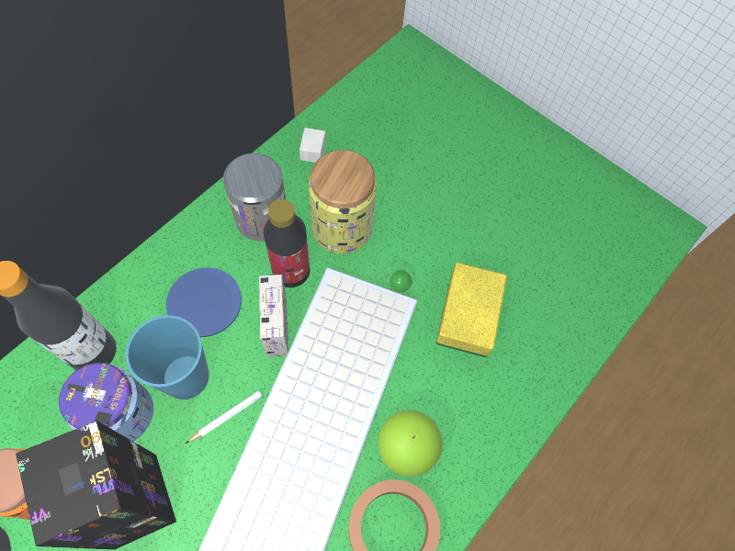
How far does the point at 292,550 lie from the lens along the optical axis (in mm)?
686

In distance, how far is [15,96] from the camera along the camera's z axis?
0.947 meters

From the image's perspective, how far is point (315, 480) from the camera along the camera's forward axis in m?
0.717

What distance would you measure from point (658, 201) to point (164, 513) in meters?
0.787

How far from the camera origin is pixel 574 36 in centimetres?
83.5

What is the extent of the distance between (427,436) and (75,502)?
35.7 cm

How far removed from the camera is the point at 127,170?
1.255m

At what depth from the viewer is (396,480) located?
71.4 cm

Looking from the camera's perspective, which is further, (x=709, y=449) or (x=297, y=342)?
(x=709, y=449)

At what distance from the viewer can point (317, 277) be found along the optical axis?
84.3 cm

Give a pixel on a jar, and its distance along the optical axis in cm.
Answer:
(106,399), 66.8 cm

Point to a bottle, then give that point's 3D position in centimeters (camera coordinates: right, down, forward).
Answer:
(287, 243), at (-9.4, -3.7, 72.8)

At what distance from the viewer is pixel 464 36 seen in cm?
97.6

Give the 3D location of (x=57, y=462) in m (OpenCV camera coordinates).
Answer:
(-0.270, 0.163, 0.539)

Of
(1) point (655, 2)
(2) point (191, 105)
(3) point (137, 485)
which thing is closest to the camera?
(3) point (137, 485)

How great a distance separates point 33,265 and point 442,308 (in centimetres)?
85.6

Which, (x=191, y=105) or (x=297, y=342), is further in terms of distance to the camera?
(x=191, y=105)

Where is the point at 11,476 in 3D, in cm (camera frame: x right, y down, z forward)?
(-33.8, 19.0, 58.8)

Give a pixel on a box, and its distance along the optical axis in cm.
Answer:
(93, 489), 53.1 cm

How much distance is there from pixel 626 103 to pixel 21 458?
829 millimetres
